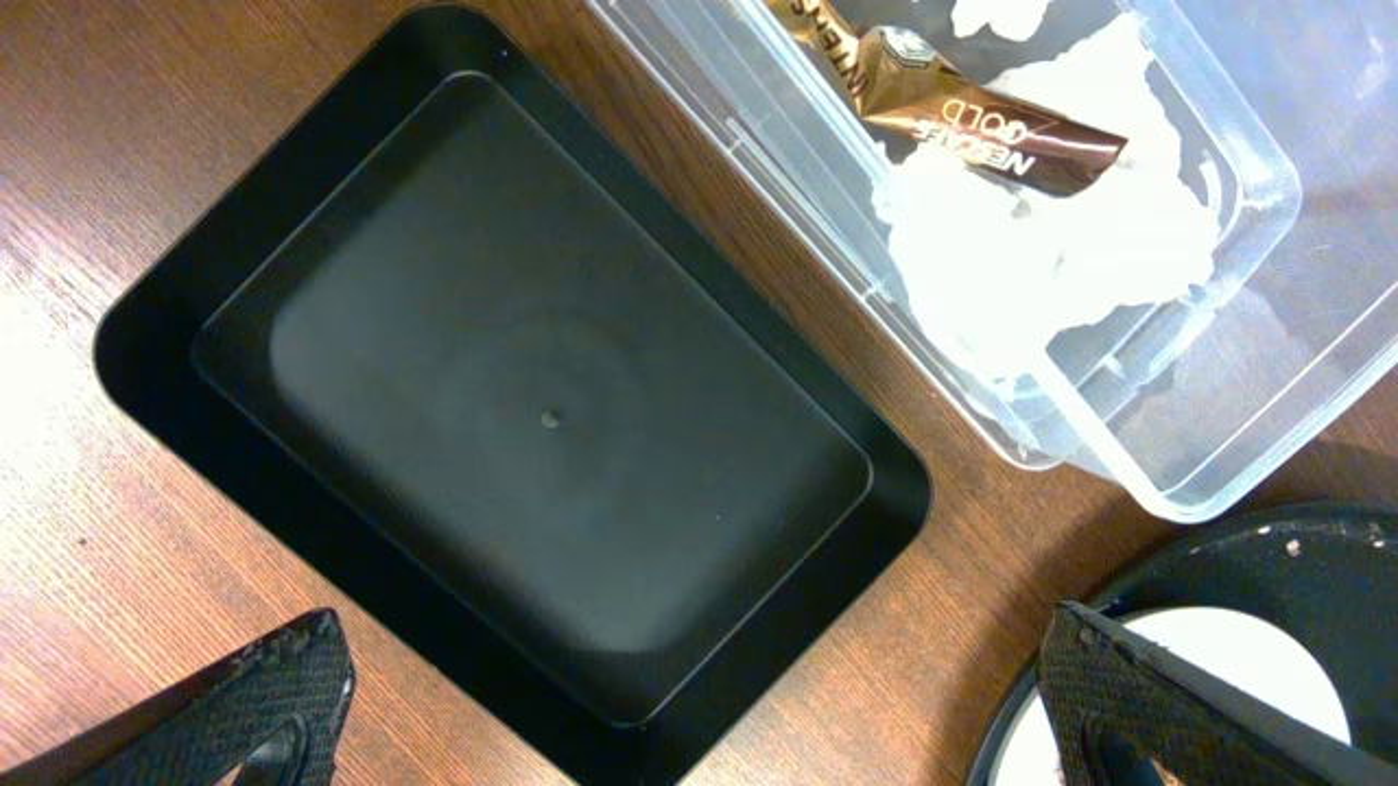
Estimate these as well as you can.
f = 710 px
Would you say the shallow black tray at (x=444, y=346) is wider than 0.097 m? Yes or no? Yes.
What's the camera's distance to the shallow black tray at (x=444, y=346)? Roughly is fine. 11 in.
